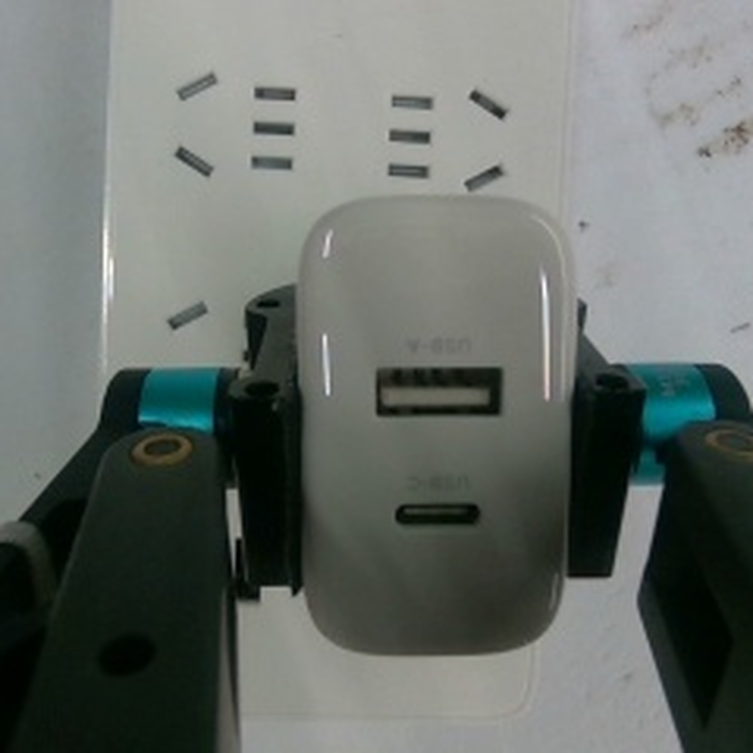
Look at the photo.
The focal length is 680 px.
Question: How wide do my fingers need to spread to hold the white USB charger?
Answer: roughly 3.4 cm

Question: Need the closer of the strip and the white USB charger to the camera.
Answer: the white USB charger

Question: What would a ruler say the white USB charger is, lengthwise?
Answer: roughly 6.1 cm

